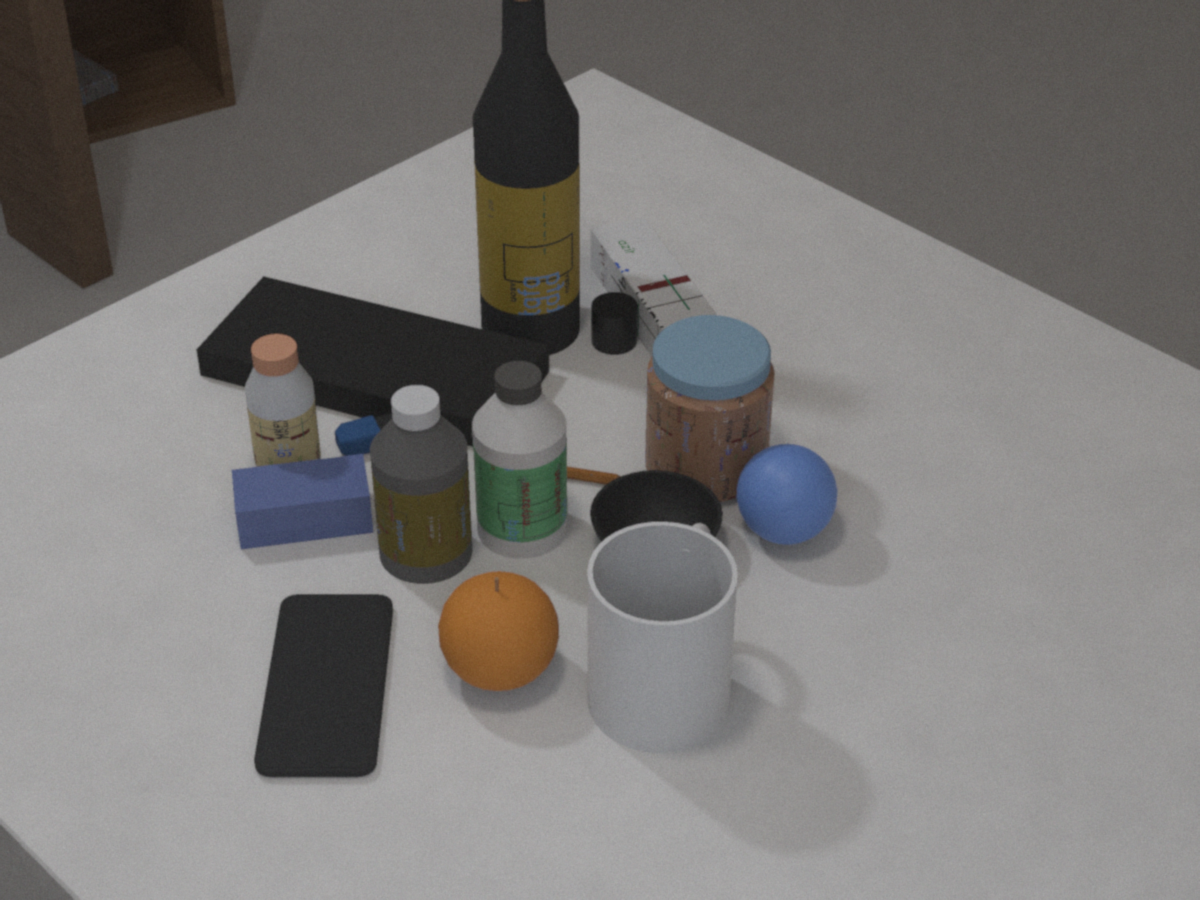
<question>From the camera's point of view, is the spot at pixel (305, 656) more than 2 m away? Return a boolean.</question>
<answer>False</answer>
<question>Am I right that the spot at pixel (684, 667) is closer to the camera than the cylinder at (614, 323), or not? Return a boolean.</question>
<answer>True</answer>
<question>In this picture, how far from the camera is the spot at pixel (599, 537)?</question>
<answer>1.32 m.</answer>
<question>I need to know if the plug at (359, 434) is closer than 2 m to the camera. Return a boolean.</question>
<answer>True</answer>
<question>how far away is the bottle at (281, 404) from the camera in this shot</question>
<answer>1.34 m.</answer>
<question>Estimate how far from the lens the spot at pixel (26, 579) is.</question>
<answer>1.32 m.</answer>
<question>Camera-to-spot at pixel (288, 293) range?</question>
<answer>1.53 m.</answer>
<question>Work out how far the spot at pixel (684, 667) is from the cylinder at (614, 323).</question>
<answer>0.40 m.</answer>
